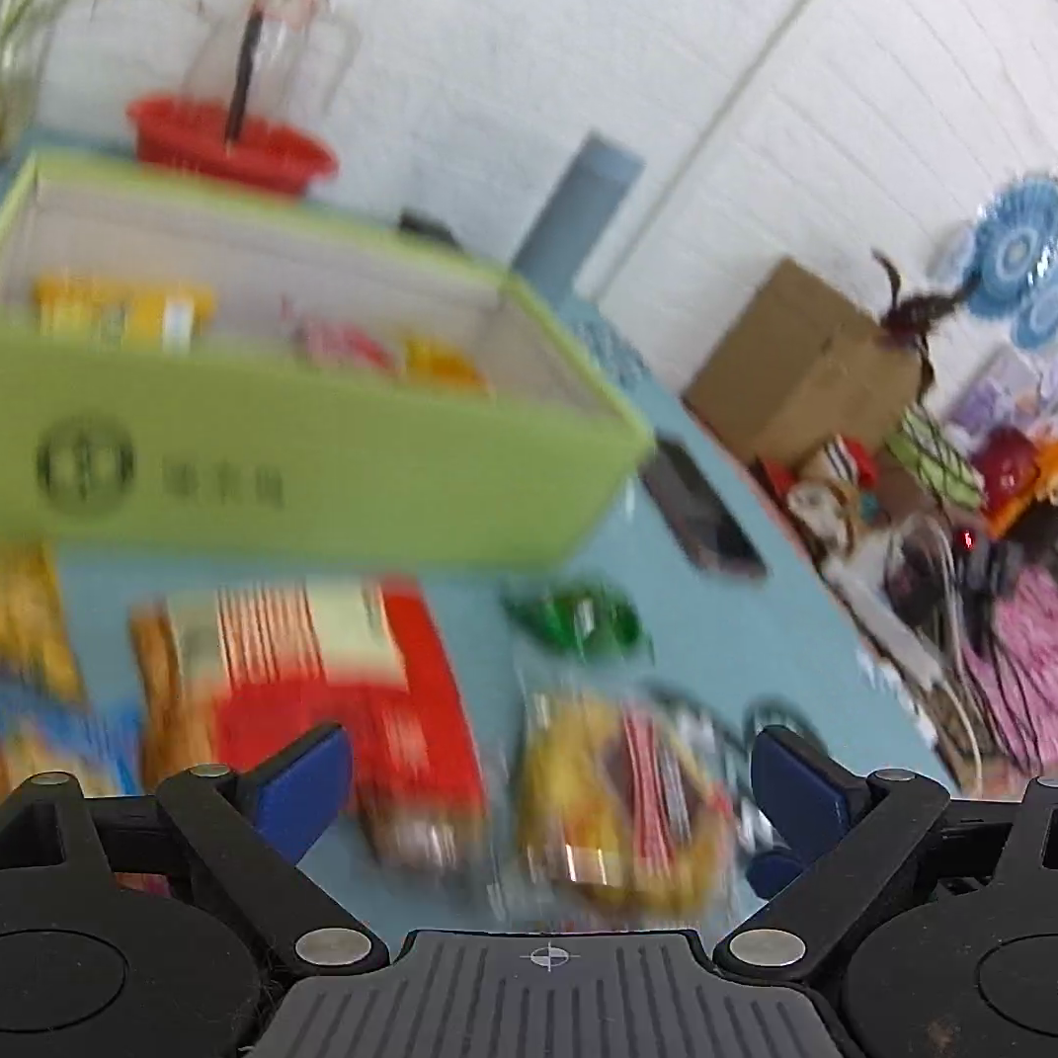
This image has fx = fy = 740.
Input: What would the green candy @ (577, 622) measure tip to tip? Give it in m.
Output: Along its longest axis, the green candy @ (577, 622) measures 0.054m.
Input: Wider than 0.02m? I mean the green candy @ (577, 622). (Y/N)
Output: Y
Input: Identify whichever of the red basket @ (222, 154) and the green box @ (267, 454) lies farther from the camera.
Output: Comparing the green box @ (267, 454) and the red basket @ (222, 154), the more distant object is the red basket.
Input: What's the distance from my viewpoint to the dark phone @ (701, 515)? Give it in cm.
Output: The camera is separated from the dark phone @ (701, 515) by 51.0cm.
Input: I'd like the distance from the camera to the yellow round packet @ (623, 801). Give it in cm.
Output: The estimated depth of the yellow round packet @ (623, 801) from the camera is 24.2cm.
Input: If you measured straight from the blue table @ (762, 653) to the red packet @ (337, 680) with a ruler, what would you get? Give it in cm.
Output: The blue table @ (762, 653) and the red packet @ (337, 680) are 29.4cm apart.
